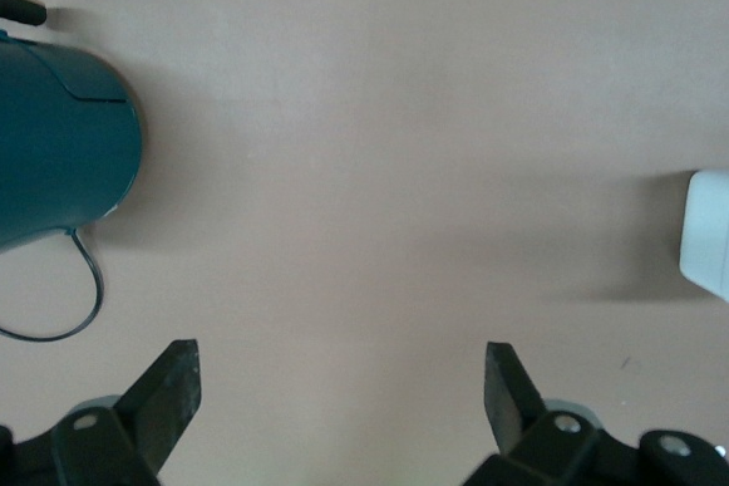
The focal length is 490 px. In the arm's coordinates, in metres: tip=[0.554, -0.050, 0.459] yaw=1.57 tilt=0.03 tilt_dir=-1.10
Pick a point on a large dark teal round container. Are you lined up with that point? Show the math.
Large dark teal round container: at (52, 118)
Where the gripper would land: (374, 201)
Gap right in the image ≈ -0.308 m
Gap up in the image ≈ 0.106 m
Image right, in the arm's axes = (cos(yaw), sin(yaw)) = (cos(1.57), sin(1.57)) = (0.001, 1.000)
Image up, in the arm's axes = (-sin(yaw), cos(yaw)) = (-1.000, 0.001)
Move = gap right × image right + gap up × image up = -0.308 × (0.001, 1.000) + 0.106 × (-1.000, 0.001) = (-0.106, -0.308) m
Target = tip + move = (0.554, -0.050) + (-0.106, -0.308) = (0.448, -0.358) m
Length of the move = √((-0.106)² + (-0.308)²) = 0.326 m
Lined up (within 0.02 m)? 0.326 ≥ 0.02, so no
